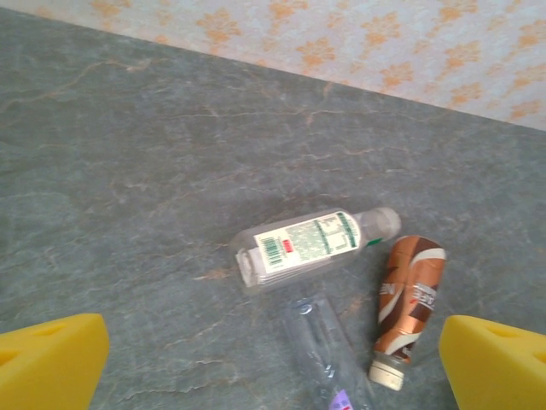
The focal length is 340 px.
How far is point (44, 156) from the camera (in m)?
0.34
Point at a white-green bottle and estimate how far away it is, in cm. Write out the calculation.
Position in the image: (299, 247)
Endpoints: (310, 214), (324, 264)
Size in the image = sqrt((324 - 310)**2 + (264 - 214)**2) = 52 px
Real size ~ 5.2 cm
Depth = focal length * real size / size in the image = 340 * 5.2 / 52 = 34.0 cm
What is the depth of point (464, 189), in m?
0.53
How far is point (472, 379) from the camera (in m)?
0.08
